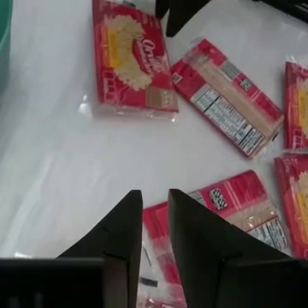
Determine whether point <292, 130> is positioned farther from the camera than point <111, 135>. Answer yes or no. Yes
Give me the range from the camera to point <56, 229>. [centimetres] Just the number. 27.1
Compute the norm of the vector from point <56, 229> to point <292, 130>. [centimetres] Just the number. 34.0
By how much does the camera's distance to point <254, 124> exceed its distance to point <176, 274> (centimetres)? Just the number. 10.1
